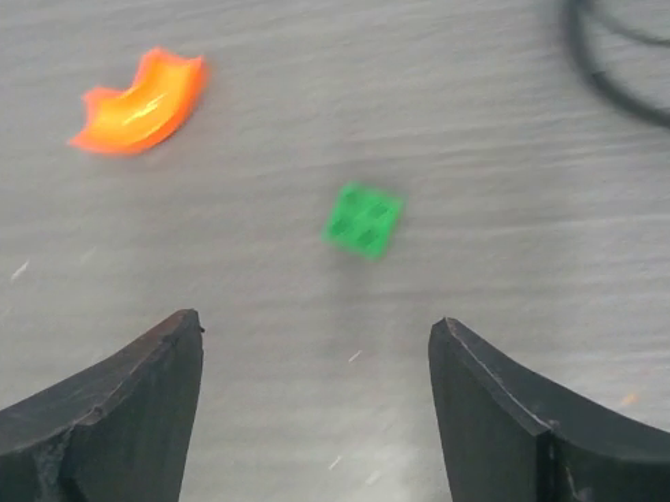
Assuming x increases rightward, does the black headphones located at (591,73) have a larger x-coordinate than the image's centre pixel?
yes
Would the black headphones appear on the left or right if this photo were shown unmirrored?
right
With y growing downward, would a filter keeping objects whose y is greater than the y of the green block located at (363,220) keep the black headphones?
no
